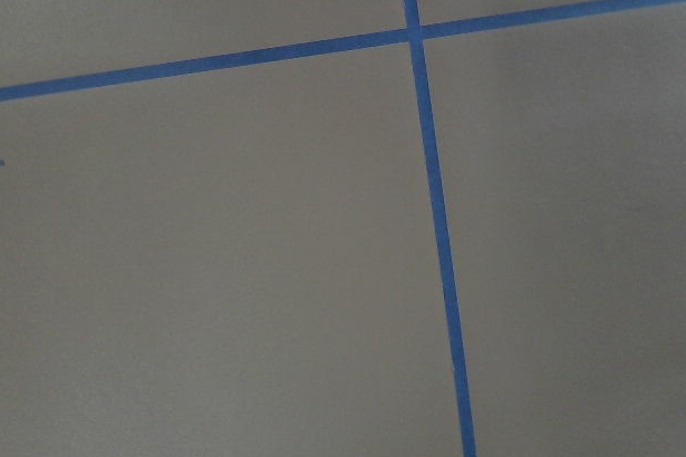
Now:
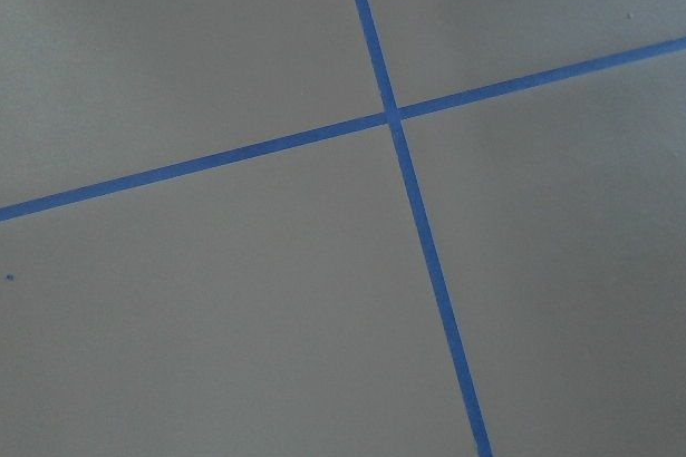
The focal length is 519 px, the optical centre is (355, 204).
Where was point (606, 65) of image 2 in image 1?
[645, 3]
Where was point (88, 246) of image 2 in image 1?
[84, 140]
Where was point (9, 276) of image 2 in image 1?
[0, 162]
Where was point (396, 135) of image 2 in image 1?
[415, 55]
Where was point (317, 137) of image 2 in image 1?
[332, 48]
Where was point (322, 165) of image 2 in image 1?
[335, 79]
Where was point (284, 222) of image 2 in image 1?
[290, 135]
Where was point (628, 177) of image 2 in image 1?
[645, 126]
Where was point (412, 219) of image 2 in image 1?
[421, 145]
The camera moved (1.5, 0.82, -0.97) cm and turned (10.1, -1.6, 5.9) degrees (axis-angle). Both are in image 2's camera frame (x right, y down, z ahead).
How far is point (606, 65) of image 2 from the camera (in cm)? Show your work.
In image 1: (645, 3)
Lens distortion: small
With the camera's turn undone = (645, 3) rotated by (-10.1, 1.6, -5.9) degrees = (631, 72)
Disparity in x = 631 - 606 = 25 px
Pixels from centre = 631 - 355 = 276 px
Depth = (focal length * move right - pixels from centre * move ahead) / disparity = (519 * 1.5 - 276 * (-0.97)) / 25 = (778.5 - (-267.72)) / 25 = 1046.22 / 25 = 41.8 cm
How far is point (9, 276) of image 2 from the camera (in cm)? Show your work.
In image 1: (0, 162)
Lens distortion: small
With the camera's turn undone = (0, 162) rotated by (-10.1, 1.6, -5.9) degrees = (21, 289)
Disparity in y = 289 - 276 = 13 px
Pixels from centre = 289 - 204 = 85 px
Depth = (focal length * move down - pixels from centre * move ahead) / disparity = (519 * 0.82 - 85 * (-0.97)) / 13 = (425.58 - (-82.45)) / 13 = 508.03 / 13 = 39.1 cm
